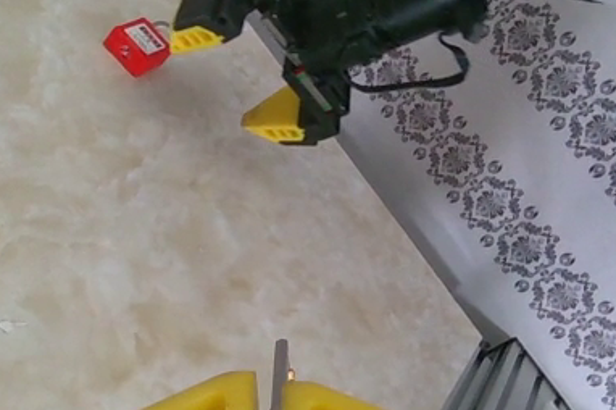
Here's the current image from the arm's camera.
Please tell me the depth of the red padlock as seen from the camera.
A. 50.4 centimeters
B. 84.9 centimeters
A. 50.4 centimeters
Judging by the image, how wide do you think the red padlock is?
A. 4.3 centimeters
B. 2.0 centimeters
A. 4.3 centimeters
